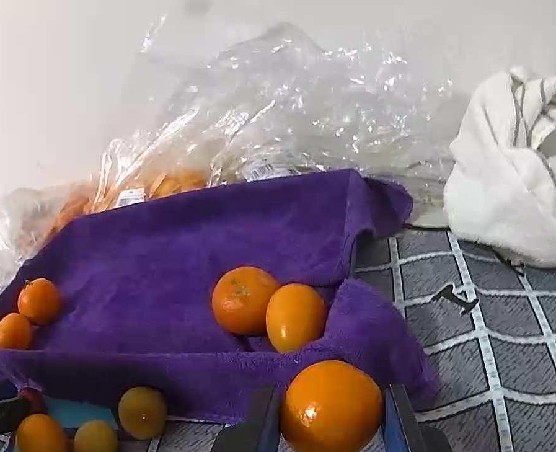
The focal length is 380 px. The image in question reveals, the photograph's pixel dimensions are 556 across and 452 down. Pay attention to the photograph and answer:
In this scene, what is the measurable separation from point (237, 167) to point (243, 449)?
334 mm

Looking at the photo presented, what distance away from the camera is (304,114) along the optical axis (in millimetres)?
401

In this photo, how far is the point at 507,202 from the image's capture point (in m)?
0.20

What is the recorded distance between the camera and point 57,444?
162mm

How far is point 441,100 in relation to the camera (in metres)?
0.36

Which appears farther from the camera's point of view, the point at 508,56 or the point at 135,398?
the point at 508,56

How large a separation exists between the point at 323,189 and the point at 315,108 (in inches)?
4.89

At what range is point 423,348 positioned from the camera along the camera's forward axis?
167mm

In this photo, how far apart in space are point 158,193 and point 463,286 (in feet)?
1.09

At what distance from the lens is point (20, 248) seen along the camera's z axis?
0.40 metres

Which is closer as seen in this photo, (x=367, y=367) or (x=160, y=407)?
(x=367, y=367)

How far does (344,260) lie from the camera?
0.730ft

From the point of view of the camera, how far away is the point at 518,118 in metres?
0.23

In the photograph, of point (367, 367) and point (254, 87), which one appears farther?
point (254, 87)

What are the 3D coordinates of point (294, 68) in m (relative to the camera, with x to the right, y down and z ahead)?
(0.013, -0.179, 0.409)

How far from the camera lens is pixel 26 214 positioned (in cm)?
44.9

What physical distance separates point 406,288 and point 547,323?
90mm

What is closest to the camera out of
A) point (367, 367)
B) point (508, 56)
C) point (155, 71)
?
point (367, 367)

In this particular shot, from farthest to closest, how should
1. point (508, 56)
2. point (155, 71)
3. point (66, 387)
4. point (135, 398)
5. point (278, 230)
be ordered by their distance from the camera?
point (155, 71)
point (508, 56)
point (278, 230)
point (66, 387)
point (135, 398)

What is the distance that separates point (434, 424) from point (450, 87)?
34.2 cm

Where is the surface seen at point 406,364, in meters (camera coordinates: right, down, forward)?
(0.056, 0.061, 0.154)

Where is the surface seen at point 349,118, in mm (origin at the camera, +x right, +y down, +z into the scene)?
(73, -117, 396)

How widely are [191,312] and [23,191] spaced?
0.41 metres
